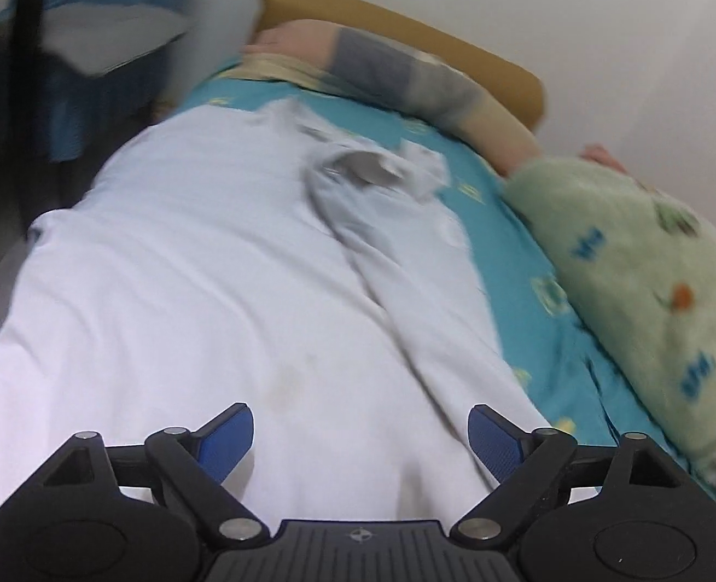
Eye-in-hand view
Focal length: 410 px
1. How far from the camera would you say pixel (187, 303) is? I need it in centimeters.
Approximately 25.7 centimeters
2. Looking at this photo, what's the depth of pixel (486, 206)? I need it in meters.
Approximately 0.587 meters
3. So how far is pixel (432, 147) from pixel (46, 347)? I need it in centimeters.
Approximately 63.1 centimeters
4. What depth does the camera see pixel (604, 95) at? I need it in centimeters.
Approximately 104.5 centimeters
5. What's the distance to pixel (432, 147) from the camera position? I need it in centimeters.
Approximately 66.4 centimeters
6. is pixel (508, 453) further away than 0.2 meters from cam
No
